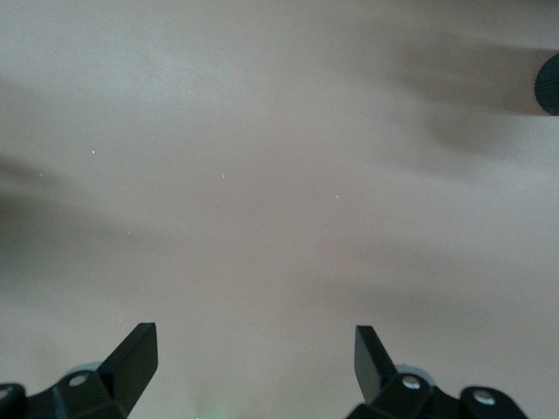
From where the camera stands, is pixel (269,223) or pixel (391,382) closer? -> pixel (391,382)
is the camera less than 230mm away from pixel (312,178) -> No.
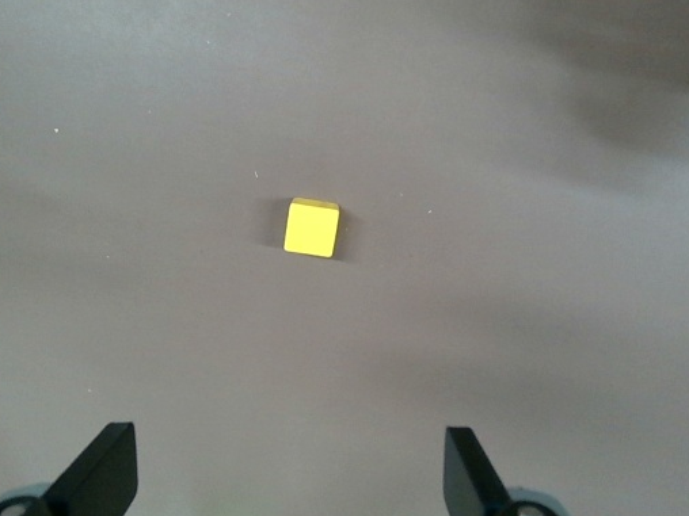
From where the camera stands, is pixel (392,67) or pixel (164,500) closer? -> pixel (392,67)
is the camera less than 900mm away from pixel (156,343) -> Yes.
